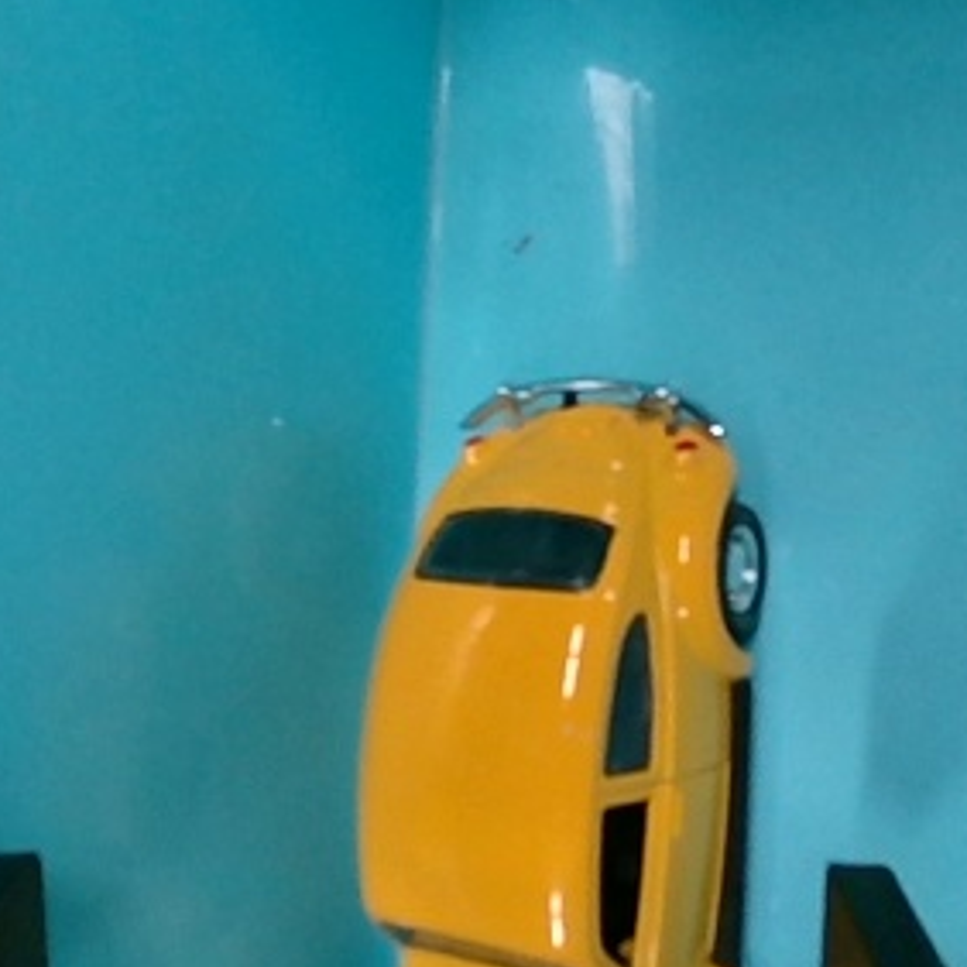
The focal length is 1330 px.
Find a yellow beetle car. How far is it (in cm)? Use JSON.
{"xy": [560, 804], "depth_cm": 15.7}
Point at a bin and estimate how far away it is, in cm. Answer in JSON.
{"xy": [84, 269], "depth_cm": 15.7}
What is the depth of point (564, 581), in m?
0.162
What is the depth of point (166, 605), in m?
0.168
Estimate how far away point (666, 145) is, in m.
0.196
